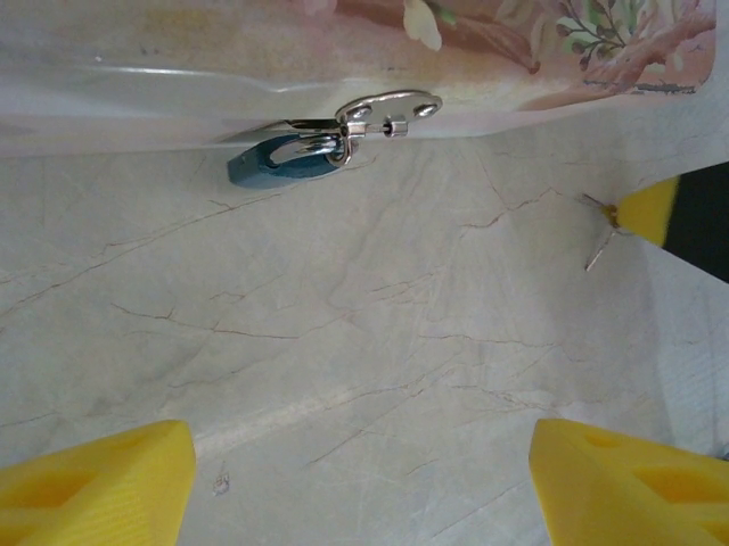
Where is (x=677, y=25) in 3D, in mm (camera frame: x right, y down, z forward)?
(88, -69, 122)

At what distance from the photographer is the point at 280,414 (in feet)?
0.530

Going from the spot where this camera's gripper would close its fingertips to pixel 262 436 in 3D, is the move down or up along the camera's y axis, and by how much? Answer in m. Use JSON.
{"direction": "down", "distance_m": 0.022}

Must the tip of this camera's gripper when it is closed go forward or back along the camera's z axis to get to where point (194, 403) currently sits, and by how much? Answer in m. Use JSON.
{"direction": "forward", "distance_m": 0.052}

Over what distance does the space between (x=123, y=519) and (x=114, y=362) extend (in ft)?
0.242

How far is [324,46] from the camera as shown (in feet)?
0.218

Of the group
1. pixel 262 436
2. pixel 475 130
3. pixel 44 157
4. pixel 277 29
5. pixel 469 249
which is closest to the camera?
pixel 277 29

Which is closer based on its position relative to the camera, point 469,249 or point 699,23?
point 699,23

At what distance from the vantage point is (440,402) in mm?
204

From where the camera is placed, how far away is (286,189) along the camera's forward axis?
0.155 metres

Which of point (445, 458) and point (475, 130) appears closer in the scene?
point (475, 130)

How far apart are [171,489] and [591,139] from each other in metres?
0.264

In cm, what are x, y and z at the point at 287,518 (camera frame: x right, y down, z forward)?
(-2.6, 9.2, 16.7)

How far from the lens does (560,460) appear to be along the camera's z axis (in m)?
0.081

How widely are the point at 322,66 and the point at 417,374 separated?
152mm

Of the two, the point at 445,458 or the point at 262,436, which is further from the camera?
the point at 445,458

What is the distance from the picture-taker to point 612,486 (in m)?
0.065

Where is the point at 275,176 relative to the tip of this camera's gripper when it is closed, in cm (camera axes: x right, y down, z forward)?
(-2.3, -6.1, 2.5)

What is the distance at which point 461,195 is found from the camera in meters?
0.200

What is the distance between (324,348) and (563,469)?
10.2cm

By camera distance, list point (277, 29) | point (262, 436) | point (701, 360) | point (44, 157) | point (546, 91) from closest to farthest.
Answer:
point (277, 29)
point (546, 91)
point (44, 157)
point (262, 436)
point (701, 360)

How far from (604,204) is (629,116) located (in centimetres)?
5.8

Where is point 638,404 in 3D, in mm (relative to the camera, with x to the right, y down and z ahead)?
(194, 90, 306)

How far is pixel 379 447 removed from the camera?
0.187m

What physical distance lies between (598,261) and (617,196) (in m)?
0.043

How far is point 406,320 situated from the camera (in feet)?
0.620

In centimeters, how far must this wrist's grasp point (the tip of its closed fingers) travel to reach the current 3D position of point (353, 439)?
9.2
